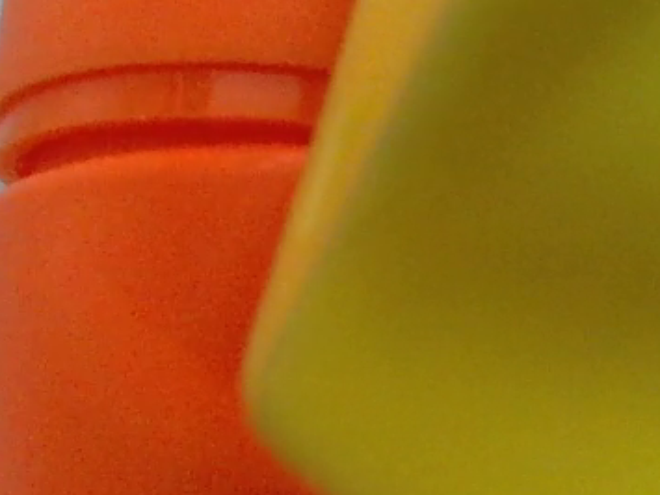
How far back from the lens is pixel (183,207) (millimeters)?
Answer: 48 mm
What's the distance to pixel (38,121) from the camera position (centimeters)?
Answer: 5.3 cm
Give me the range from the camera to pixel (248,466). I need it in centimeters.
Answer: 4.6 cm
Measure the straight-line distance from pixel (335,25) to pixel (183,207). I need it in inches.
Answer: 0.6 in
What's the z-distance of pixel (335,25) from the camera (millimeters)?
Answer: 51 mm
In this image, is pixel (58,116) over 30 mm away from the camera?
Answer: Yep
